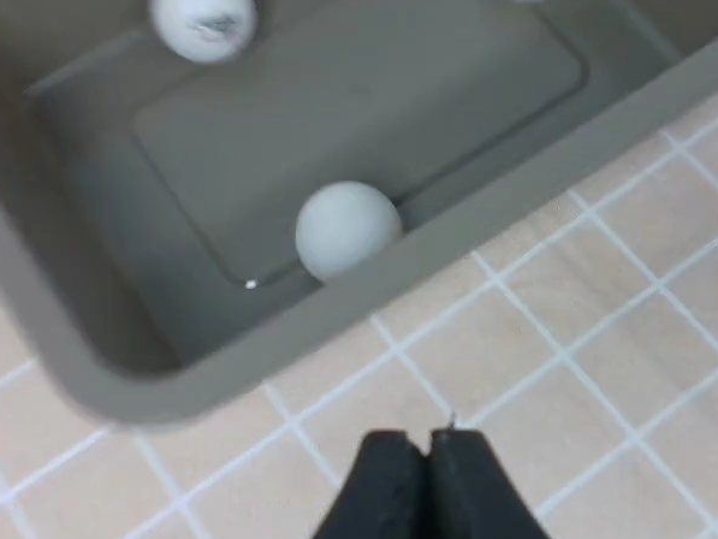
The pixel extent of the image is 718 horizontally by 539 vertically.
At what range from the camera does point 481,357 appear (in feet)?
1.319

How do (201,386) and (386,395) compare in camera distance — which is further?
(386,395)

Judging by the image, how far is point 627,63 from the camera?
451 millimetres

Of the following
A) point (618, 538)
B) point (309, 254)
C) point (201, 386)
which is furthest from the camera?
point (309, 254)

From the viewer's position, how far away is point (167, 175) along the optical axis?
44.1 cm

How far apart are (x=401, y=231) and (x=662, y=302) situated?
102 mm

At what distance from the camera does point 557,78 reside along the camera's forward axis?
1.472 ft

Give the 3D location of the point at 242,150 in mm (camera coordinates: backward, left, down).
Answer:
(-443, 47, -48)

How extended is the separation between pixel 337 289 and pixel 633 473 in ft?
0.452

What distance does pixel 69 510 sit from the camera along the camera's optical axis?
38.8 centimetres

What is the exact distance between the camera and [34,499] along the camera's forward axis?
390 millimetres

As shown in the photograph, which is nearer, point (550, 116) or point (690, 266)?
point (690, 266)

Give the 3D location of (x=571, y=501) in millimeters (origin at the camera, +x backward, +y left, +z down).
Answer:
(-378, -74, 81)

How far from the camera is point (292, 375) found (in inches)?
15.89

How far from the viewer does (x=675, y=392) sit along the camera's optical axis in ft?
1.286

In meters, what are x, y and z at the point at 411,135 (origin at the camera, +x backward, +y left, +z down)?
(-0.441, -0.022, -0.055)

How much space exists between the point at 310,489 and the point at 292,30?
7.77 inches

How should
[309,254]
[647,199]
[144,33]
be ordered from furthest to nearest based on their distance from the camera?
[144,33] → [647,199] → [309,254]

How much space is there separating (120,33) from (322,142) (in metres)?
0.103

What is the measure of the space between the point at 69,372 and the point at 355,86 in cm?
19.3

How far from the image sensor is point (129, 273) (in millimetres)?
423

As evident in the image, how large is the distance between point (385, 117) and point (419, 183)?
34 millimetres

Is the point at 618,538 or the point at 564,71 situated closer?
the point at 618,538
